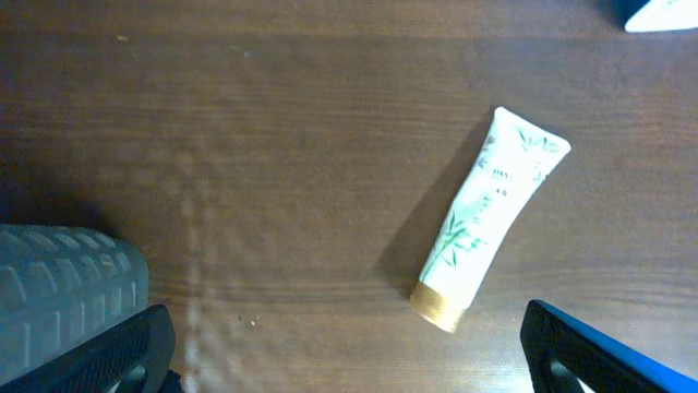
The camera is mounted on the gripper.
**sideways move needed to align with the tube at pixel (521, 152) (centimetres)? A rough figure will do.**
Right by 16 centimetres.

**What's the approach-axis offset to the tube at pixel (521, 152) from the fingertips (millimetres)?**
248 millimetres.

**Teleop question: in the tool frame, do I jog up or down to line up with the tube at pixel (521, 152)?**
Down.

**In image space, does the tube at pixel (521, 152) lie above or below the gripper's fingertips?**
Above.

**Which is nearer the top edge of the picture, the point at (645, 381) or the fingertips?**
The fingertips.

